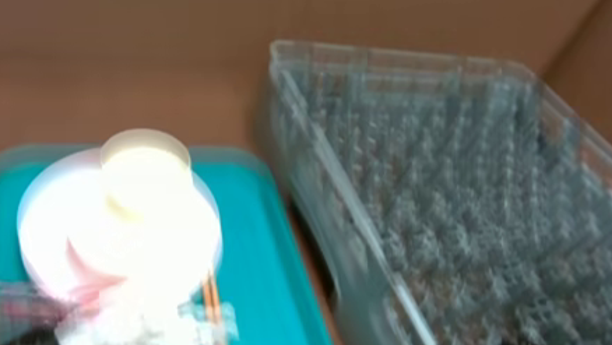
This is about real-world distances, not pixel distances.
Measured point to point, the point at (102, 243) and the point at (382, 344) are 257 mm apart.
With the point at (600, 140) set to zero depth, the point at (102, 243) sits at -329 mm.
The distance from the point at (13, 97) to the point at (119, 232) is 261 mm.
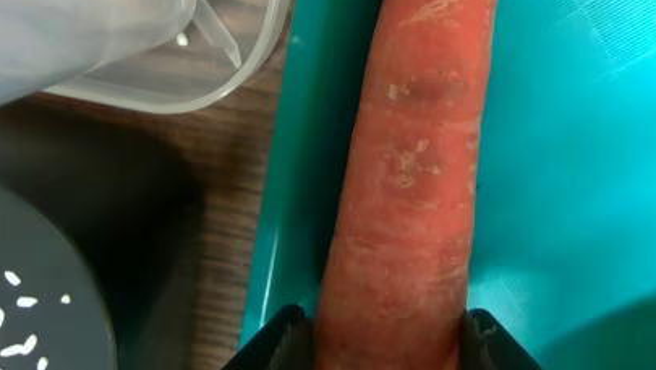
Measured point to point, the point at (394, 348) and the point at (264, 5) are 61 mm apart.
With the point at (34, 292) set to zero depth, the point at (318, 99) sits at -46 mm.
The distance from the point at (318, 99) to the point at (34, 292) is 90 mm.
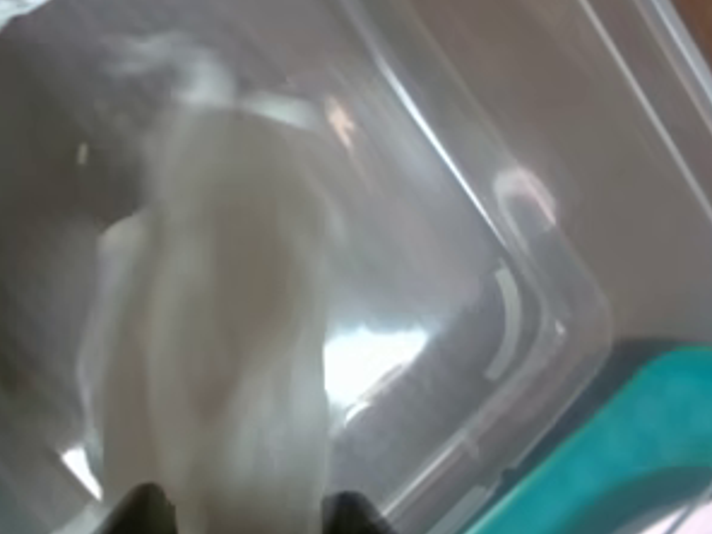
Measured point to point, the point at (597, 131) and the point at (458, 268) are 78 mm apart.
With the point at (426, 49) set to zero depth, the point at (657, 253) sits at 44 mm.
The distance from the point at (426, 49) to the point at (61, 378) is 162 mm.
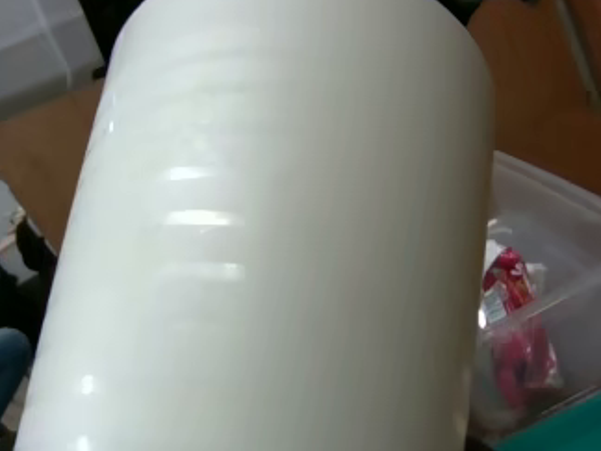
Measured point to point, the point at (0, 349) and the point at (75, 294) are 2107 mm apart.
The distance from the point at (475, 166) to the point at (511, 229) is 640 mm.
